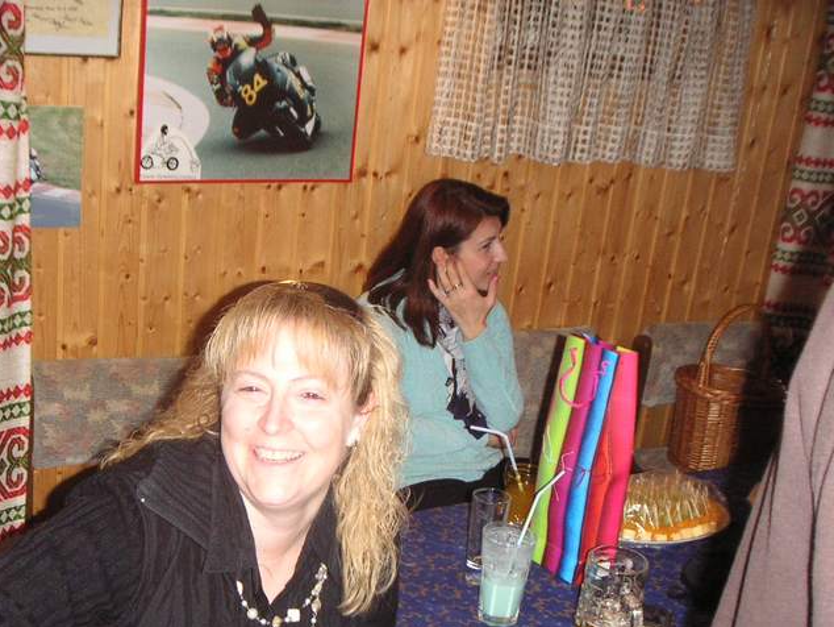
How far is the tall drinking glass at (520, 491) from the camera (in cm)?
194.0
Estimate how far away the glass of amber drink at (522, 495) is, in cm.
194.0
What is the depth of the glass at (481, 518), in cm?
184.0
